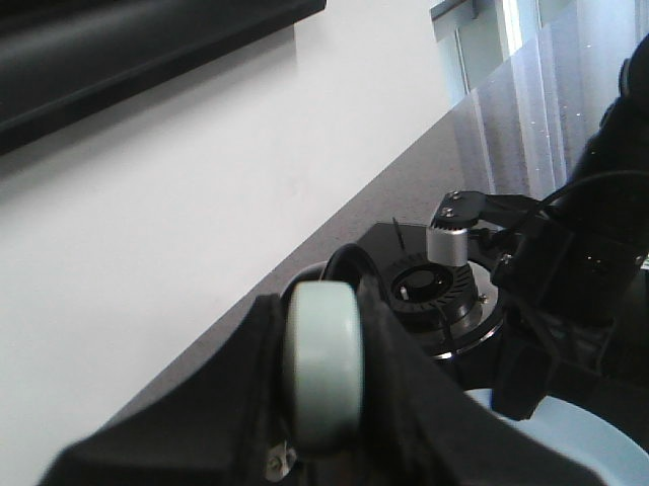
point (358, 315) range from camera - 10.0cm
camera depth of the pale green rounded handle at pixel (322, 370) - 8.9cm
depth at point (316, 342) - 9.2cm
point (395, 113) minus point (567, 143) depth - 15.6cm
z offset point (406, 130) from point (173, 213) - 38.4cm
